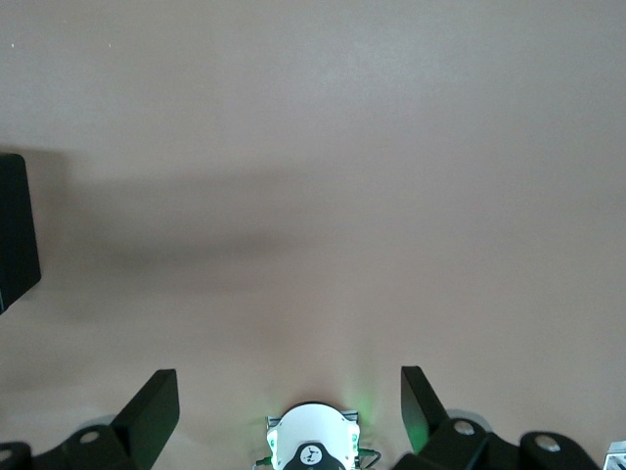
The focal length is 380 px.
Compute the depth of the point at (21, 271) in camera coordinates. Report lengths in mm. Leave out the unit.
593

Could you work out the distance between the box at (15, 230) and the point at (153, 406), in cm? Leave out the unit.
61

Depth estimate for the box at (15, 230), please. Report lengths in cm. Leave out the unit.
57

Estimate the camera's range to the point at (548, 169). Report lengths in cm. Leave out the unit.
61

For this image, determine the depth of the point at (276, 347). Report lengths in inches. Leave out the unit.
28

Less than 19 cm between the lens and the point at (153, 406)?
yes

